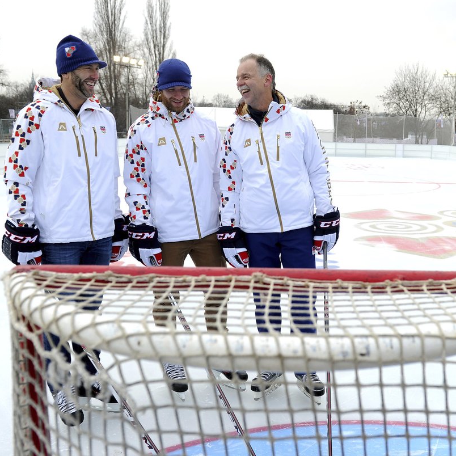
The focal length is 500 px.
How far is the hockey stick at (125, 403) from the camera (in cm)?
150.5
